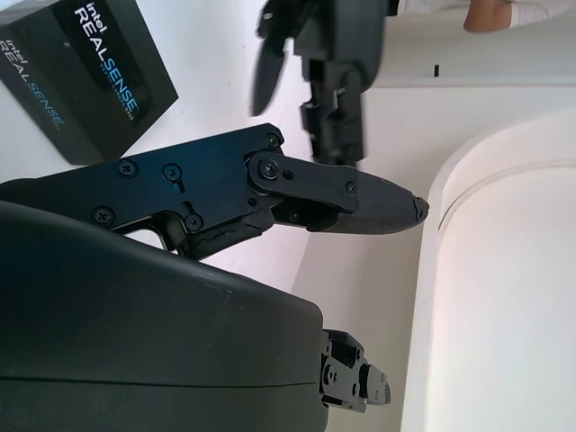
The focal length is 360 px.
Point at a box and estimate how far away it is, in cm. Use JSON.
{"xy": [83, 67], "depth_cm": 22.3}
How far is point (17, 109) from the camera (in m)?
0.229
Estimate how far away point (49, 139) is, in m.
0.249
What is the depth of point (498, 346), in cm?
62.8
